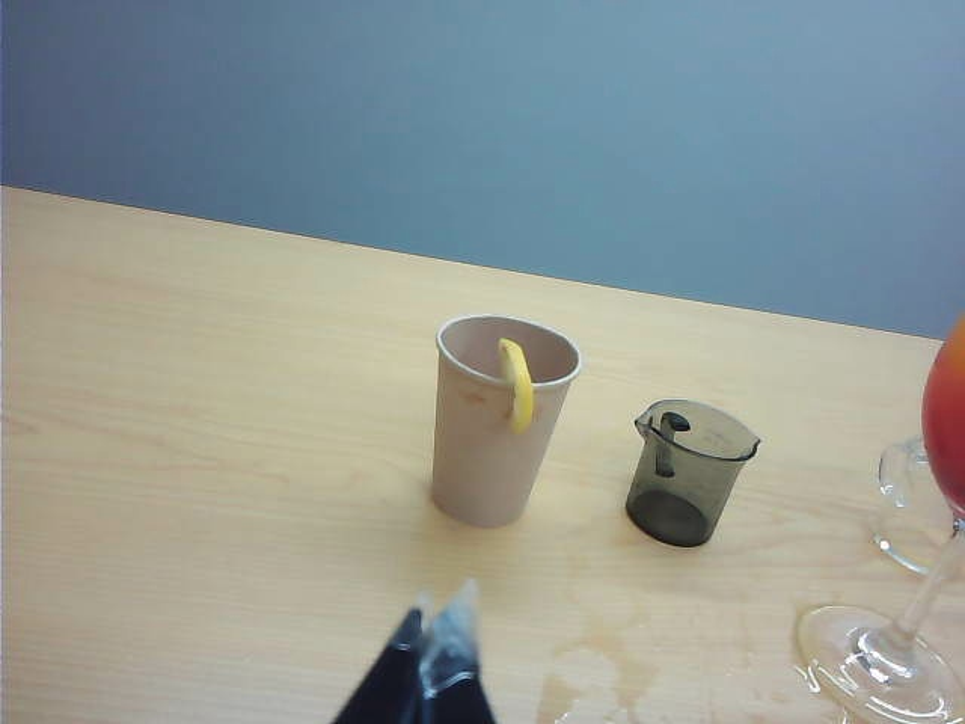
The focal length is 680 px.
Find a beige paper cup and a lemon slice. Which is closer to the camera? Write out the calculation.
Beige paper cup: at (484, 463), depth ≈ 33.6 cm
Lemon slice: at (514, 365), depth ≈ 29.1 cm
Compare the depths: 29.1 < 33.6
Answer: lemon slice
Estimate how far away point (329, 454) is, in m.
0.39
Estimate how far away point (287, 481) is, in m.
0.36
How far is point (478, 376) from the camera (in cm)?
31.2
